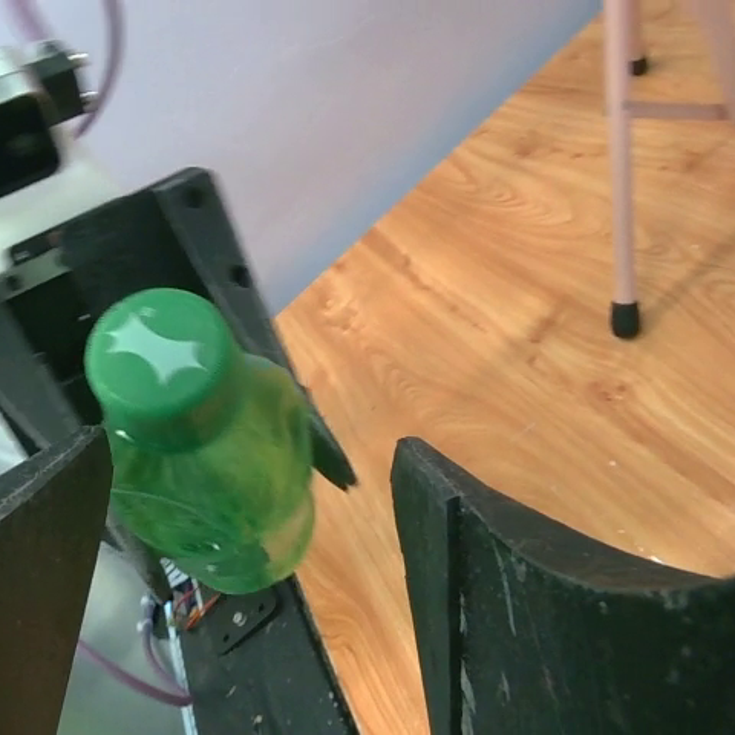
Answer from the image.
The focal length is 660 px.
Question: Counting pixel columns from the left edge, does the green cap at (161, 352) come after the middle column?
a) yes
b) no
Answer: b

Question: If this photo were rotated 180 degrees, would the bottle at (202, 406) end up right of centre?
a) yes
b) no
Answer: a

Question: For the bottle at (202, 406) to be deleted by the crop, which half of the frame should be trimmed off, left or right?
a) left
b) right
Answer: a

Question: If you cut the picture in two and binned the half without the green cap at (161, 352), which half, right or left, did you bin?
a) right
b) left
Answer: a

